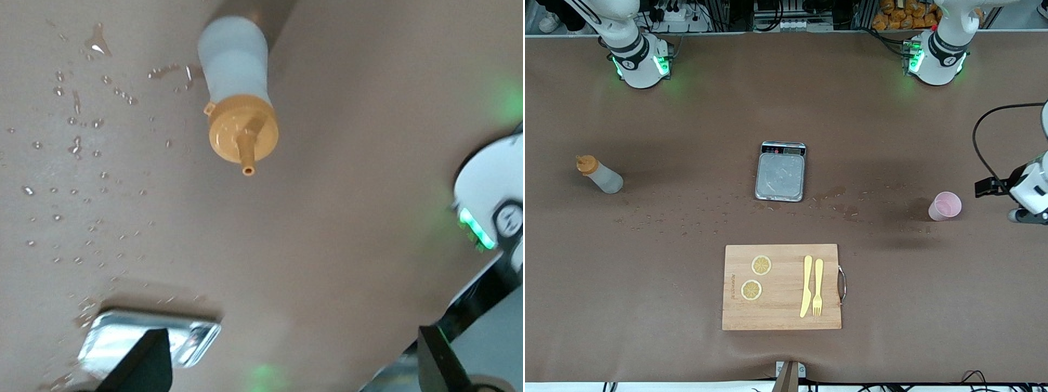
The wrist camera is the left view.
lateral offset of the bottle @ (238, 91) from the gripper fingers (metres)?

Left 0.052m

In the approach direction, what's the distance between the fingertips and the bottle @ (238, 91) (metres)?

About 0.171m

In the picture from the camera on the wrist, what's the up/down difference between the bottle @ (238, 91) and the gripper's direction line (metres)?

Up 0.108m

